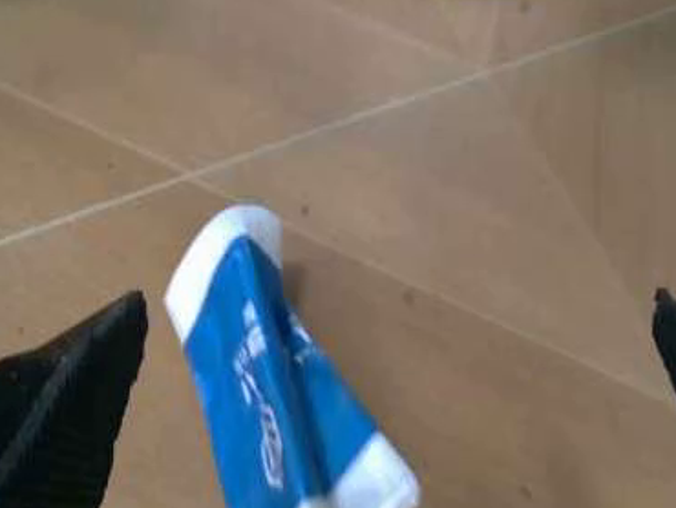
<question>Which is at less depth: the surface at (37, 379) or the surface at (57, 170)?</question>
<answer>the surface at (37, 379)</answer>
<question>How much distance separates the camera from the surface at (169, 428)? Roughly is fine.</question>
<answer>about 26 cm</answer>
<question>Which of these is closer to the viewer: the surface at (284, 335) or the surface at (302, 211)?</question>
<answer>the surface at (284, 335)</answer>
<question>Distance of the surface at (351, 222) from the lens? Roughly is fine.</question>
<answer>about 32 cm</answer>
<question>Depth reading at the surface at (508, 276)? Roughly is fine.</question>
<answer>about 31 cm</answer>
